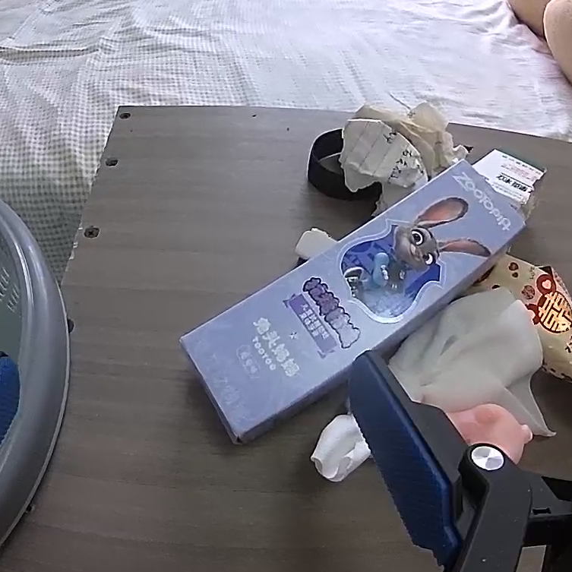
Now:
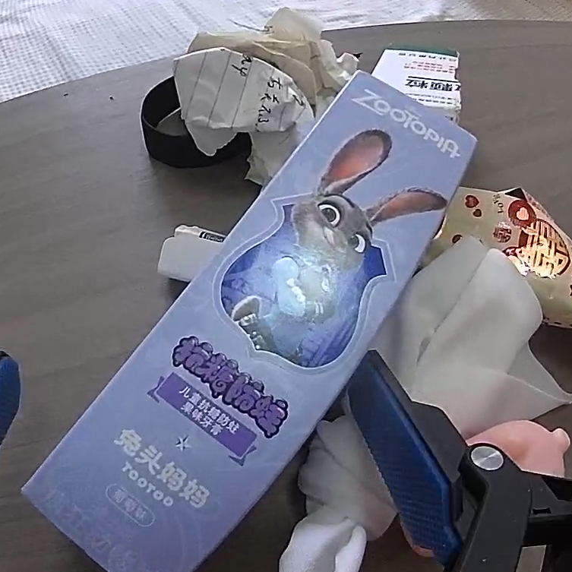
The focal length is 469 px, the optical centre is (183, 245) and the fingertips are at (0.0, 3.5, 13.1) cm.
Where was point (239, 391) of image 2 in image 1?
[335, 316]
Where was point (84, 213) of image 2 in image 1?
[250, 200]
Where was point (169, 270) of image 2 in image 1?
[302, 251]
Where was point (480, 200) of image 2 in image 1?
[519, 267]
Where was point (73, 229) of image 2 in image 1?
[239, 208]
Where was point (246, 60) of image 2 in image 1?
[393, 133]
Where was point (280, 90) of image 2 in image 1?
[410, 159]
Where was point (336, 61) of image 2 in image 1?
[452, 150]
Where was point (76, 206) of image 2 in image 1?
[244, 194]
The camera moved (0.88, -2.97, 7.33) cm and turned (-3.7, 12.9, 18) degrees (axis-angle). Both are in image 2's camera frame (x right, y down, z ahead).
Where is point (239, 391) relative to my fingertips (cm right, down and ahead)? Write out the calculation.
Match in image 1: (335, 316)
Lens distortion: small
With the camera's turn undone = (335, 316) rotated by (3.7, -12.9, -18) degrees = (235, 251)
Disparity in y = 251 - 391 = -140 px
Pixels from centre = 251 - 245 = 6 px
Depth = (focal length * move down - pixels from centre * move ahead) / disparity = (469 * (-2.97) - 6 * 7.33) / (-140) = (-1392.93 - 43.98) / (-140) = -1436.91 / (-140) = 10.3 cm
Right of the camera ≈ 1.3 cm
Down from the camera ≈ 3.3 cm
Offset = (right, down, depth) - fingertips = (1.3, 3.3, 10.3) - (0.0, 3.5, 13.1) = (1.3, -0.2, -2.8) cm
Would closing now pinch that exact spot? maybe
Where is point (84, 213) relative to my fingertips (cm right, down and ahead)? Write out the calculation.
Match in image 1: (250, 200)
Lens distortion: small
With the camera's turn undone = (250, 200) rotated by (3.7, -12.9, -18) degrees = (124, 168)
Disparity in y = 168 - 213 = -45 px
Pixels from centre = 168 - 245 = -77 px
Depth = (focal length * move down - pixels from centre * move ahead) / disparity = (469 * (-2.97) - (-77) * 7.33) / (-45) = (-1392.93 - (-564.41)) / (-45) = -828.52 / (-45) = 18.4 cm
Right of the camera = (x - centre x) * depth / focal length = (84 - 183) * 18.4 / 469 = -3.9 cm
Down from the camera = (y - centre y) * depth / focal length = (213 - 245) * 18.4 / 469 = -1.3 cm
Offset = (right, down, depth) - fingertips = (-3.9, -1.3, 18.4) - (0.0, 3.5, 13.1) = (-3.9, -4.8, 5.3) cm
Would closing now pinch that exact spot? no
